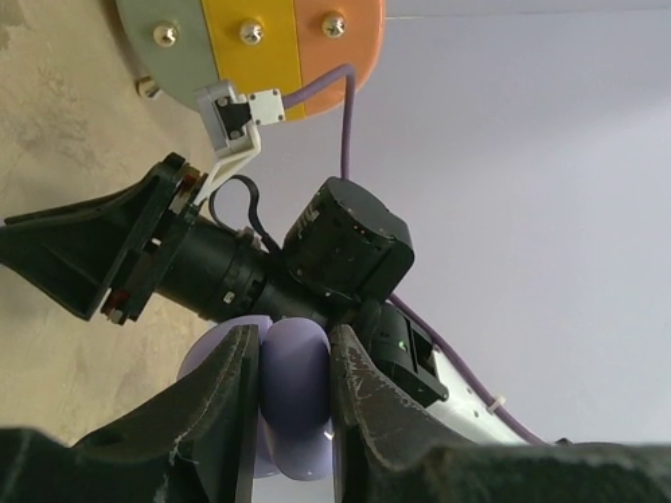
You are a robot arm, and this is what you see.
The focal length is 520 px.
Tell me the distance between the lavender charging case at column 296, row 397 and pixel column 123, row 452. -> about 73 mm
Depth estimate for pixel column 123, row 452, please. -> about 64 mm
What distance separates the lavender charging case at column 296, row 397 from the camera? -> about 135 mm
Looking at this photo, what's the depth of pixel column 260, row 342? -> about 141 mm
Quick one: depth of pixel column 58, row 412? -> about 392 mm
